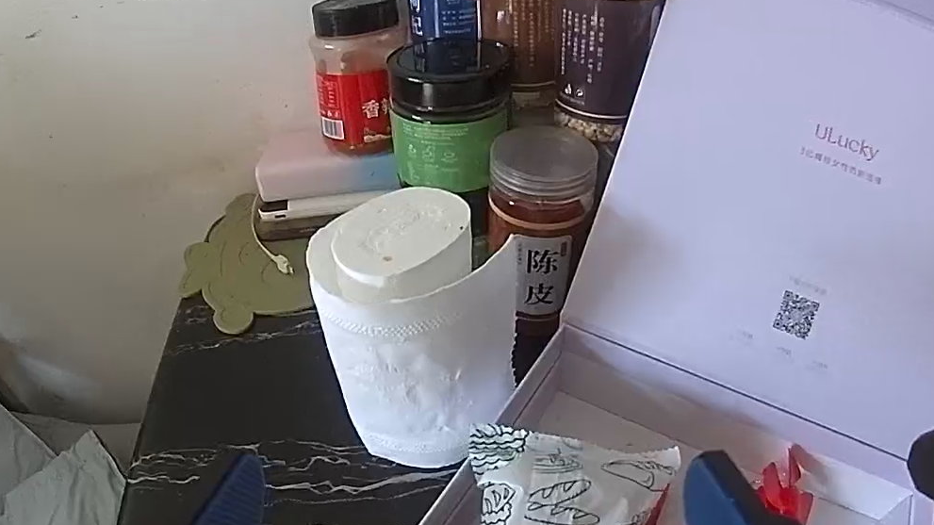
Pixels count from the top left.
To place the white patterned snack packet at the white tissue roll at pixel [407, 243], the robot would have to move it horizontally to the left in the image.
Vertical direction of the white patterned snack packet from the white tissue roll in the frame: down
